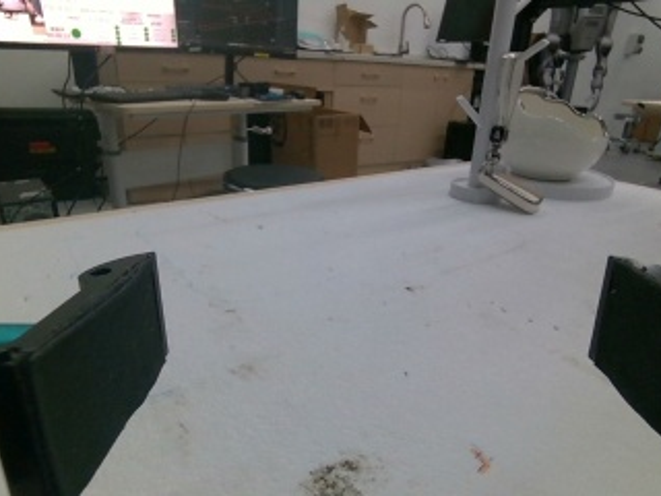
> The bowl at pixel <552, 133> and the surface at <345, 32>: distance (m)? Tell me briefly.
Estimated: 2.50 metres.
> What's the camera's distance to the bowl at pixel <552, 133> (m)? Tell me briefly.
0.51 metres from the camera.
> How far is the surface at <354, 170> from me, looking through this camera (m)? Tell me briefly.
Maybe 2.43 metres.
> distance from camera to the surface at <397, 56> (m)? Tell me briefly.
2.75 metres.
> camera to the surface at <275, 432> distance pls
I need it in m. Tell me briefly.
0.17 metres from the camera.
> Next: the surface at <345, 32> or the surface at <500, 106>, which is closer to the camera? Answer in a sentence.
The surface at <500, 106> is closest.
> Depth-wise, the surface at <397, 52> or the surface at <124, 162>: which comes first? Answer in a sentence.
The surface at <124, 162> is the nearer one.
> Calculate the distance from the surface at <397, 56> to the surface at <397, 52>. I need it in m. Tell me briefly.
0.29 metres or so.
